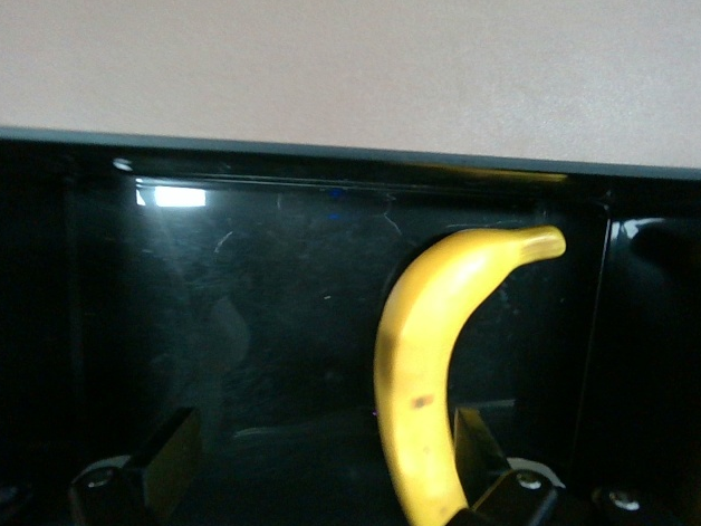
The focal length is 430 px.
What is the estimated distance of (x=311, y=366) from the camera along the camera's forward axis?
0.248 meters

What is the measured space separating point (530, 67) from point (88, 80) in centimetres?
22.9

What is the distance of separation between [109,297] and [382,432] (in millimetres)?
167

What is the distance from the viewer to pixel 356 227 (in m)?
0.236

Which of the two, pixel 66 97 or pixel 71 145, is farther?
pixel 66 97

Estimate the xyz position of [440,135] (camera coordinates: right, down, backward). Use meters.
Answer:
(0.048, -0.067, -0.229)

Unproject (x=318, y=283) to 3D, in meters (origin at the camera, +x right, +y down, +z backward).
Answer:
(-0.018, 0.011, -0.241)

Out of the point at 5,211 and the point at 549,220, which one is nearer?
the point at 5,211

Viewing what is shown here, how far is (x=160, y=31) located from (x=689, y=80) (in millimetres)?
276

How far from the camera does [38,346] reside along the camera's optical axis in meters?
0.222

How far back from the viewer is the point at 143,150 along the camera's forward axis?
0.137 m

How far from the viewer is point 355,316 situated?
0.244 metres

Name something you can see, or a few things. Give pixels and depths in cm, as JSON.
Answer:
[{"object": "banana", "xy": [424, 364], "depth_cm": 20.9}]

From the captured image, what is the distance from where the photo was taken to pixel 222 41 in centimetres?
22.1

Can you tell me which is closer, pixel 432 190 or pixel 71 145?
pixel 71 145

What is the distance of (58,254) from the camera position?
0.230m

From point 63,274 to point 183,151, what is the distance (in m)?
0.148

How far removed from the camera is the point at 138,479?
0.371 feet
